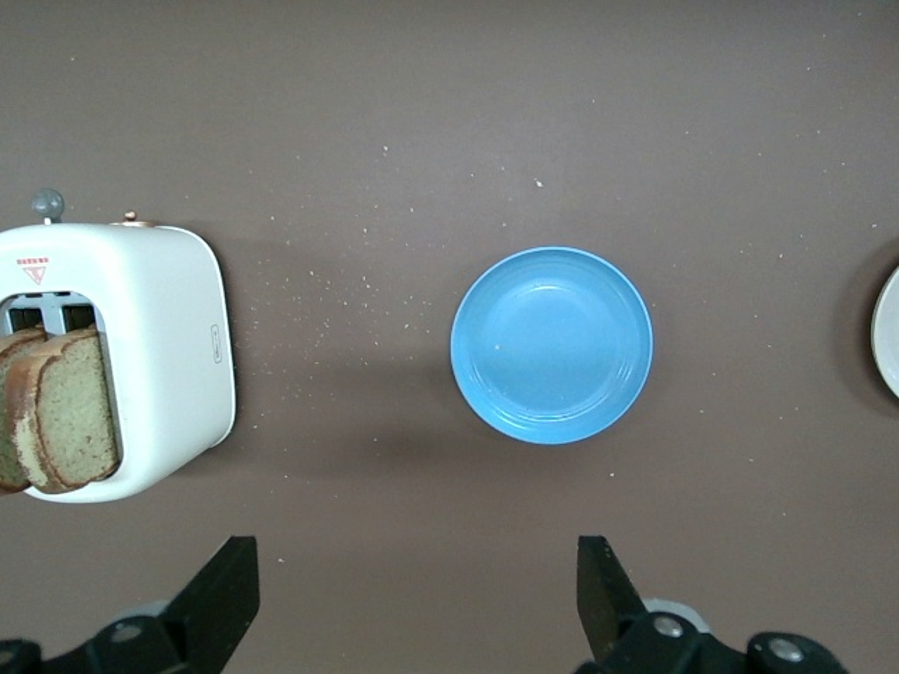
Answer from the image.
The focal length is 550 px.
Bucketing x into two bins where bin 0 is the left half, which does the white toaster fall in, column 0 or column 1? column 0
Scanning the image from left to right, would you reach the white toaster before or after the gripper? before
